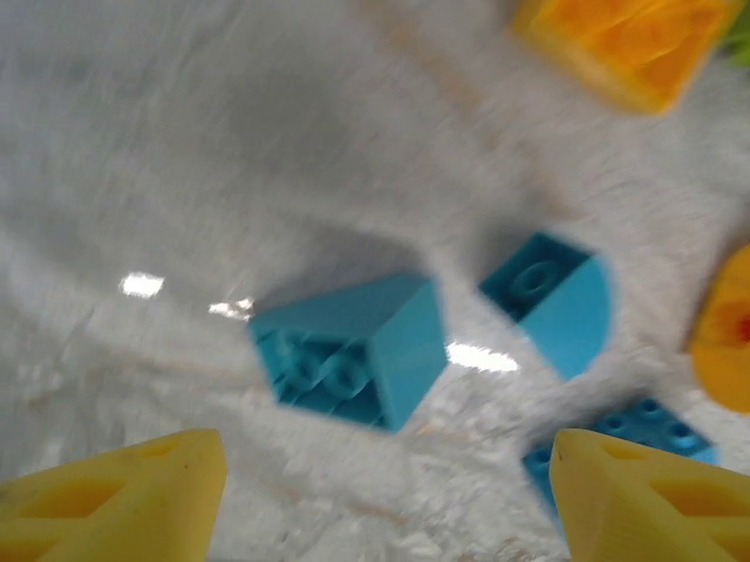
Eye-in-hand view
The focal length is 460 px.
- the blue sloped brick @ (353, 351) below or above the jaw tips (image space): above
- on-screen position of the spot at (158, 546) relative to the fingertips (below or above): below
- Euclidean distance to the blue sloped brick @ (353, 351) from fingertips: 1.5 inches
